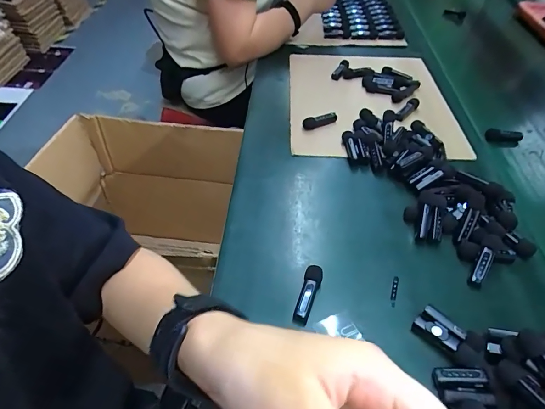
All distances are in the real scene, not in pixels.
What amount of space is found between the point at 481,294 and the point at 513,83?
3.423 feet

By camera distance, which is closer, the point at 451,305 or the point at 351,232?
the point at 451,305

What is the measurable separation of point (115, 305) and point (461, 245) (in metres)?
0.388

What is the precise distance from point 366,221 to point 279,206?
4.69 inches

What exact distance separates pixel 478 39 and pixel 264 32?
0.731 m

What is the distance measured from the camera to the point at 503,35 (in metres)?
1.051

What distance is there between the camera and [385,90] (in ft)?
2.252

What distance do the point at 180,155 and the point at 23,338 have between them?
24.69 inches

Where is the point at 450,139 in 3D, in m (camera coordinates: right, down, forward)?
(0.291, -0.106, 0.563)

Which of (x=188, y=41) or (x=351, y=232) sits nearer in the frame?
(x=351, y=232)

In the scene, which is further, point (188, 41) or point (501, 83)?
point (501, 83)

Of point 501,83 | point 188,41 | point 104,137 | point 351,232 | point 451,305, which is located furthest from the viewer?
point 501,83

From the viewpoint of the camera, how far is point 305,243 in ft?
1.458

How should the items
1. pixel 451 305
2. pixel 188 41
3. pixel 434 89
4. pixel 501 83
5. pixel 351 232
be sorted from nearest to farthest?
pixel 451 305 < pixel 351 232 < pixel 434 89 < pixel 188 41 < pixel 501 83

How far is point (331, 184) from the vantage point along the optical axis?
519 mm

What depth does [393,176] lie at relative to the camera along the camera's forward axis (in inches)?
20.48

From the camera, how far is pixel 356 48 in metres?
0.830

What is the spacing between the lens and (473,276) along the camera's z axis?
396 millimetres

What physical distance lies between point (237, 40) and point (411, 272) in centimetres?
62.4

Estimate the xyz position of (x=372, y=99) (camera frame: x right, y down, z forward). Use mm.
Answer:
(196, -206, 684)

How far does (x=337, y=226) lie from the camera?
46.2 centimetres

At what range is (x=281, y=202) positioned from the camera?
488 mm

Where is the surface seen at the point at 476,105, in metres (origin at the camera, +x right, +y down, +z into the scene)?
(0.738, -0.356, 1.241)
